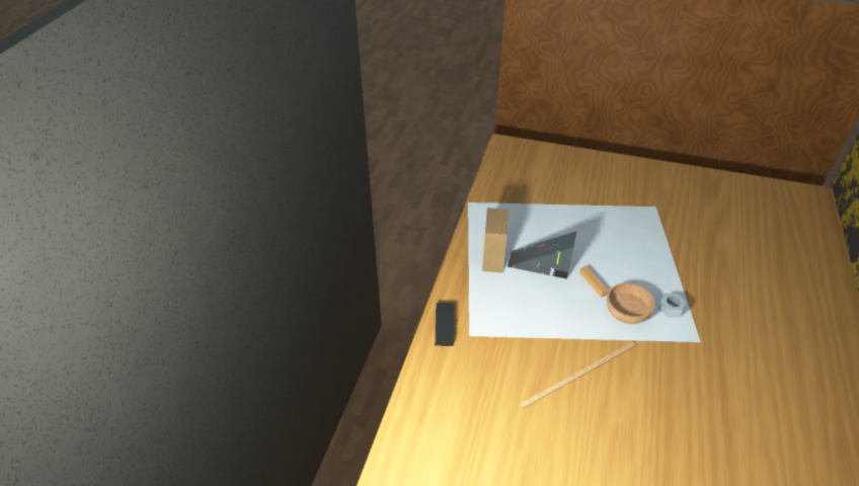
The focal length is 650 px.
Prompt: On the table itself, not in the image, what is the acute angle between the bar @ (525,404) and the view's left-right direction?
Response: roughly 31 deg

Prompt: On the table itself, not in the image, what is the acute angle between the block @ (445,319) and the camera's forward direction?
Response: roughly 2 deg

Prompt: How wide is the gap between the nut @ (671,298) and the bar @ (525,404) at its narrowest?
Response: roughly 9.3 centimeters

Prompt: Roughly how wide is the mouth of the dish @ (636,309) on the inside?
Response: roughly 7.6 centimeters

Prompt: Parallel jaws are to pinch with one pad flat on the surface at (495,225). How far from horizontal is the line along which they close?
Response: roughly 90 deg

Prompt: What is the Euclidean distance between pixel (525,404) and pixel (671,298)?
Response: roughly 35.1 centimeters

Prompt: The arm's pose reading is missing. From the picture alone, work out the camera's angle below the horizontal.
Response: roughly 44 deg

